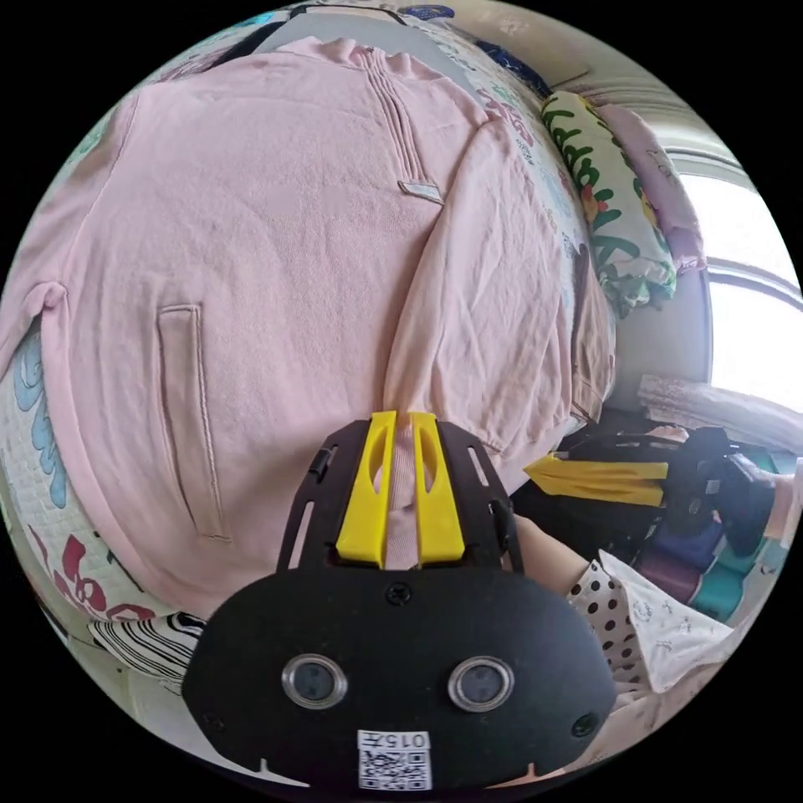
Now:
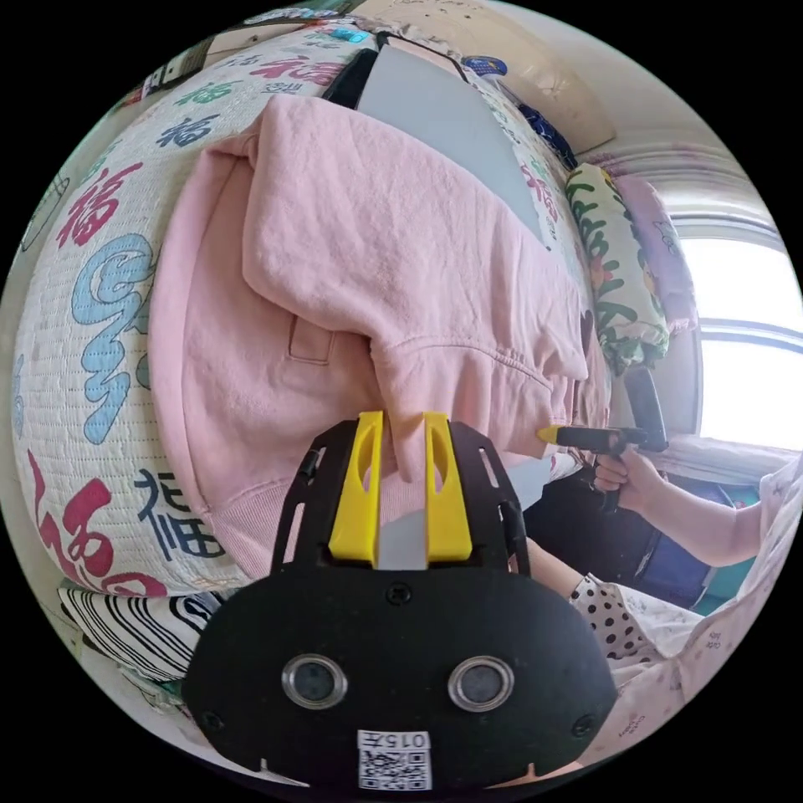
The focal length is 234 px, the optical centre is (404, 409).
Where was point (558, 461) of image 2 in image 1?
[560, 421]
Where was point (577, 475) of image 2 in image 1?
[582, 431]
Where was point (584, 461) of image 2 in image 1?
[588, 418]
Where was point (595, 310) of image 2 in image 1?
[590, 245]
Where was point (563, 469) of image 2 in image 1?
[564, 430]
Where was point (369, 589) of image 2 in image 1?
on the gripper
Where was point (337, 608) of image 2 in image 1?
on the gripper
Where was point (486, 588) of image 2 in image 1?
on the gripper
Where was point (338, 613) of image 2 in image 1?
on the gripper
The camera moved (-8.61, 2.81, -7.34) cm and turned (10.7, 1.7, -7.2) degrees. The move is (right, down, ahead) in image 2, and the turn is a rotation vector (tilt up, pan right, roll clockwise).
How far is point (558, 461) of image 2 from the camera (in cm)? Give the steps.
Same point in image 1: (560, 421)
Lens distortion: too large to triangulate
Depth ≈ 52.5 cm
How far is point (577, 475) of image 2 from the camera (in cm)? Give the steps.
Same point in image 1: (582, 431)
Lens distortion: too large to triangulate
Depth ≈ 86.1 cm
